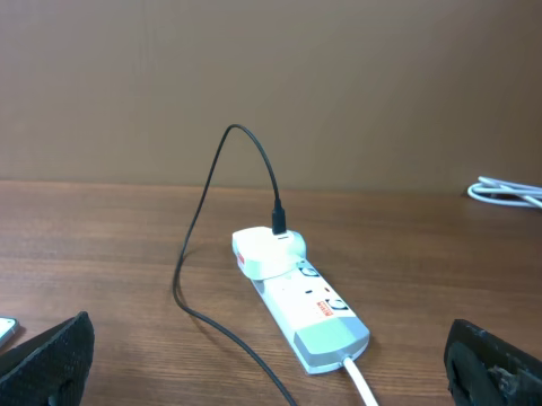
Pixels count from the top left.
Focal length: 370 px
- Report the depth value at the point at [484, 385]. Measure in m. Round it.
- 0.08 m
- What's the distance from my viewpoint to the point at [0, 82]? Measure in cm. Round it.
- 59 cm
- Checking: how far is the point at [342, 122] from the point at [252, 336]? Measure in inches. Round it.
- 15 in
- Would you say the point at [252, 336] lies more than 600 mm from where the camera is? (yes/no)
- no
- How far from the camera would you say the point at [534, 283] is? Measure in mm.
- 411 mm
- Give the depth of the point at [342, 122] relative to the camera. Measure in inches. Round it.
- 23 in
